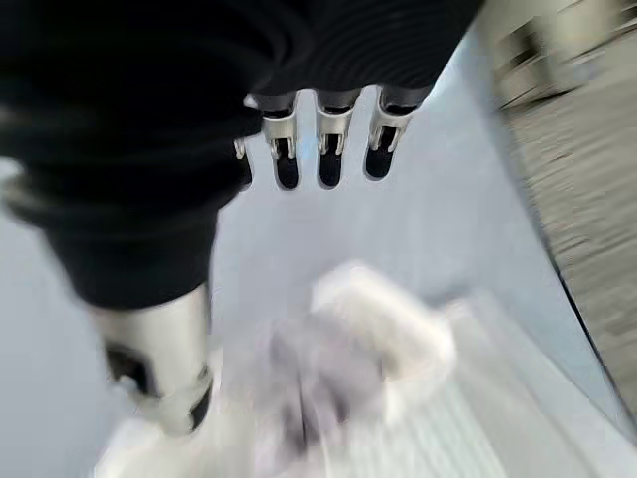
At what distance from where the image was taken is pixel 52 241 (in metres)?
0.045

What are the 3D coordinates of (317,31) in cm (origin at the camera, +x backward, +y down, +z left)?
(-6.4, -4.5, -0.3)

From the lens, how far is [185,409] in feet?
0.250

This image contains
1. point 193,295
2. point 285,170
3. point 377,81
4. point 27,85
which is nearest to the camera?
point 27,85

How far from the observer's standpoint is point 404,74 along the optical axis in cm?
8.8

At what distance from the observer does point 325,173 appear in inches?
7.48

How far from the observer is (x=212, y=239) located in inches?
2.42

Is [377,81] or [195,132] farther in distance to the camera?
[377,81]

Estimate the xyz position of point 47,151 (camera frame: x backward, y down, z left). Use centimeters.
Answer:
(-4.1, -1.3, 3.3)

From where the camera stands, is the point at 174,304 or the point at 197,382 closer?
the point at 174,304

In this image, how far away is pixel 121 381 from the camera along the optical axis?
6.1 centimetres

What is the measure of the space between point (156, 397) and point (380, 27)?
0.095m

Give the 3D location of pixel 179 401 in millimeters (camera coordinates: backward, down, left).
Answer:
(-73, 35, 29)

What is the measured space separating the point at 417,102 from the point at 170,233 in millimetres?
115

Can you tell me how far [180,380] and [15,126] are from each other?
0.055 m

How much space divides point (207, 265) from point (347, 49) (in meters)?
0.060

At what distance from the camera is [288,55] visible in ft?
0.214

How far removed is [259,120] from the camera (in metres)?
0.063

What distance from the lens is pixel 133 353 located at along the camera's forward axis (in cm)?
5.7

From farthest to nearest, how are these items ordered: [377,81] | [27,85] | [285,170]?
1. [285,170]
2. [377,81]
3. [27,85]

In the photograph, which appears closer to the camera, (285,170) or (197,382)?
(197,382)

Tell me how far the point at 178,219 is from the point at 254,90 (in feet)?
0.104
